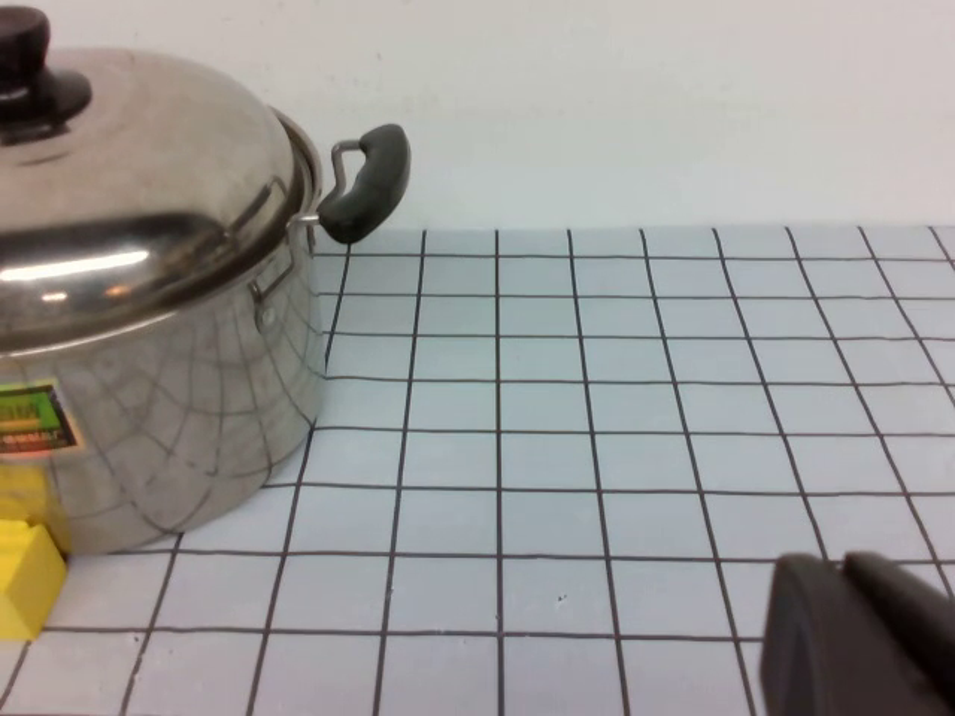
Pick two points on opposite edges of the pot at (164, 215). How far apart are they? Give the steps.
Real size ≈ 21.5 cm
Edge pixels: (59, 544), (211, 71)
Size in the image = sqrt((211 - 59)^2 + (544 - 71)^2) = 497 px
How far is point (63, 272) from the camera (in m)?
0.313
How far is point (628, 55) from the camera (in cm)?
53.1
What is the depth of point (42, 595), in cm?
37.8
